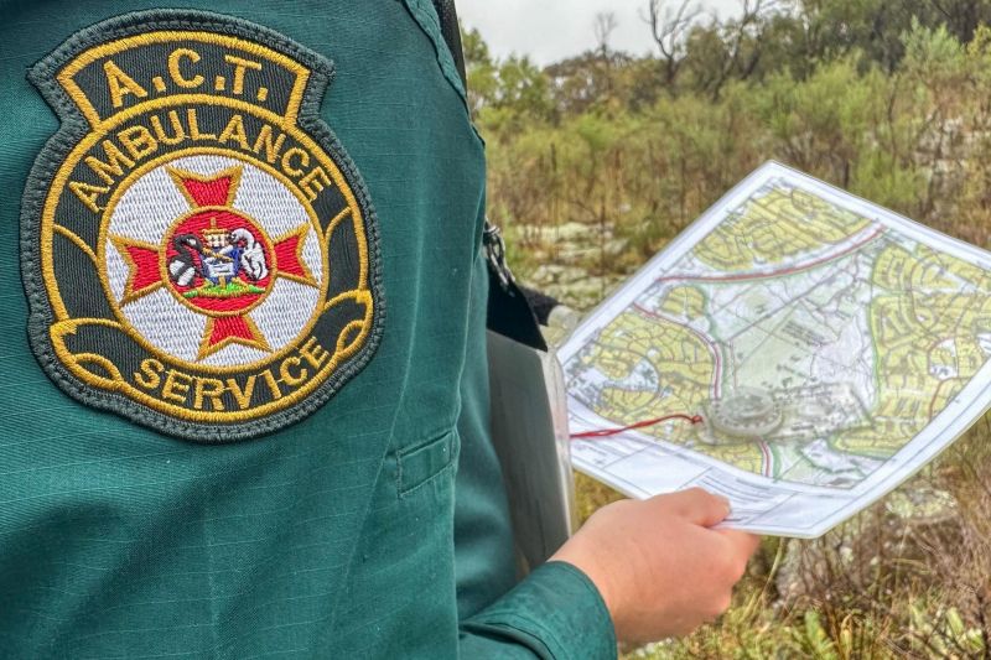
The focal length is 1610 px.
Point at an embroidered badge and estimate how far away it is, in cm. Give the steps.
Location: (196, 229)
Edges: (148, 14), (244, 437)
Size in the image = √((244 - 148)² + (437 - 14)²) = 434 px
Actual size ≈ 9.9 cm
Depth = focal length · actual size / size in the image = 1610 · 9.9 / 434 = 36.7 cm
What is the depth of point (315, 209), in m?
0.377
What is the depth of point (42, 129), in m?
0.355
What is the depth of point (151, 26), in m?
0.361
